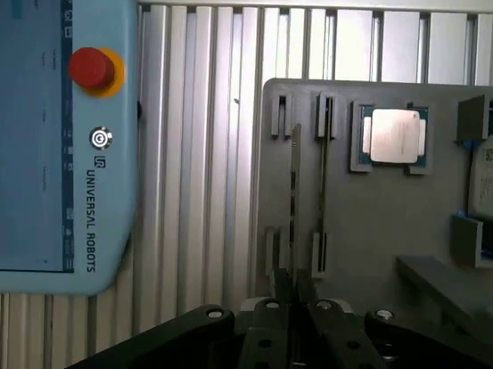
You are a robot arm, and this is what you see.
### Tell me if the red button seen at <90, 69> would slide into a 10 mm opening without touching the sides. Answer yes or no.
no

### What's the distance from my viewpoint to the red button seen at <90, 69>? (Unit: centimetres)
24.5 cm

